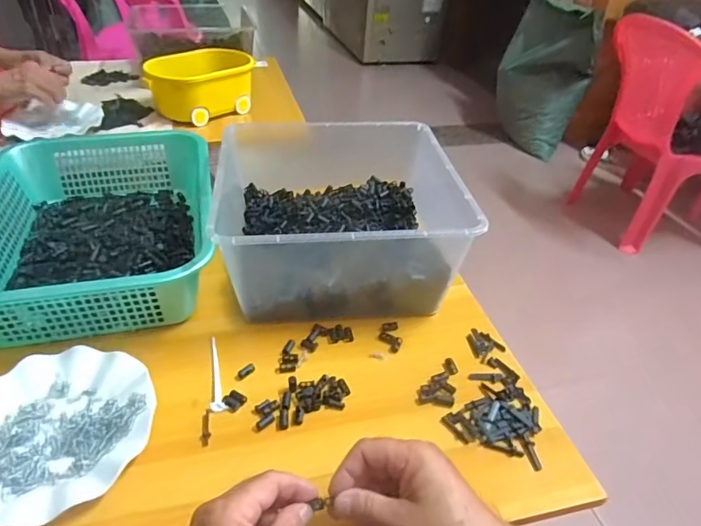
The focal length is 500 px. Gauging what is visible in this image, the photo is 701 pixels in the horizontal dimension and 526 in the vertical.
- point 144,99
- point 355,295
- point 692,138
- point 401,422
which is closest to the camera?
point 401,422

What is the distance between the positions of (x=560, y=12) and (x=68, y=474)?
81.50 inches

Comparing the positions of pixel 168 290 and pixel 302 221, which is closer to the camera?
pixel 168 290

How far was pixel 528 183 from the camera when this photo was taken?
184.4 centimetres

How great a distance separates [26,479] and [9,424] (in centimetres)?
7.1

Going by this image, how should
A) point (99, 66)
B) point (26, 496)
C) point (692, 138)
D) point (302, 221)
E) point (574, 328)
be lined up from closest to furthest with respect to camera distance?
point (26, 496), point (302, 221), point (99, 66), point (692, 138), point (574, 328)

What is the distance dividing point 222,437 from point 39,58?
111.8cm

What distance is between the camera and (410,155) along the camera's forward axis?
769mm

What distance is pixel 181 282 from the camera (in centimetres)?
55.8

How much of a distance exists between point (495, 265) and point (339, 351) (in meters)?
1.483

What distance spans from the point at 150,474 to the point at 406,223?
459 millimetres

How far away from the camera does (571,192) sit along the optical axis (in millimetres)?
1837

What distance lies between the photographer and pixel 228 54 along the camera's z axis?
1.083 m

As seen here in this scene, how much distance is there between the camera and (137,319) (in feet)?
1.839

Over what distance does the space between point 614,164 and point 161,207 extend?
185.8 centimetres

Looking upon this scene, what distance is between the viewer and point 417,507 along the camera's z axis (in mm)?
355

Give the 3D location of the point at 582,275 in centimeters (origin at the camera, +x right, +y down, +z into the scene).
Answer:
(79.3, 4.4, 174.7)

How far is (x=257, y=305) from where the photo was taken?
22.71 inches

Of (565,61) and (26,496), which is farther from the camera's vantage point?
(565,61)

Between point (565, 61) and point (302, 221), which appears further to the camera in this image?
point (565, 61)

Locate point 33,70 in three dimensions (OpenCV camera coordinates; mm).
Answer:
(-631, -383, 975)

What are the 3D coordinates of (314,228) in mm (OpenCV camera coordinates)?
(-52, -49, 702)

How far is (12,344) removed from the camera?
1.782ft
